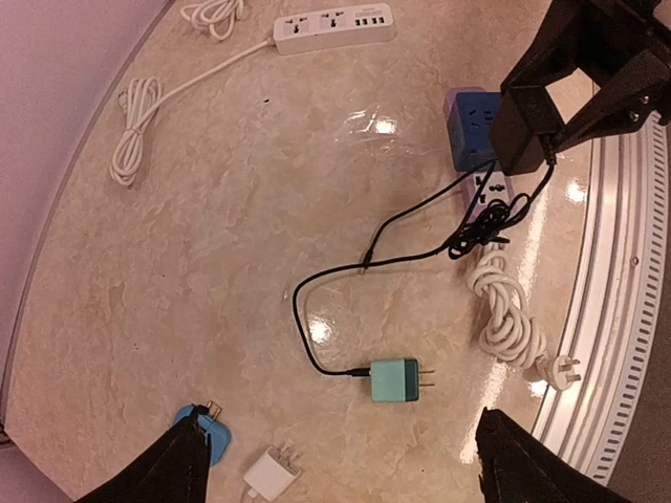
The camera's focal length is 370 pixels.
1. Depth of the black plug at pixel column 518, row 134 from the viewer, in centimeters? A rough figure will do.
Around 18 centimeters.
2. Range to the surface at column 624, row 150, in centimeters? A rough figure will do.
It's 36 centimeters away.
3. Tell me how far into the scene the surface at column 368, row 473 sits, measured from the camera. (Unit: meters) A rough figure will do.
Its depth is about 0.33 meters.
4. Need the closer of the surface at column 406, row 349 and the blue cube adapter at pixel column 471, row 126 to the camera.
The blue cube adapter at pixel column 471, row 126, by the look of it.
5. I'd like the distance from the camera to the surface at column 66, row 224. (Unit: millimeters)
It's 452 millimeters away.
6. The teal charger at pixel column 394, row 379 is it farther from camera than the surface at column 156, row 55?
No.
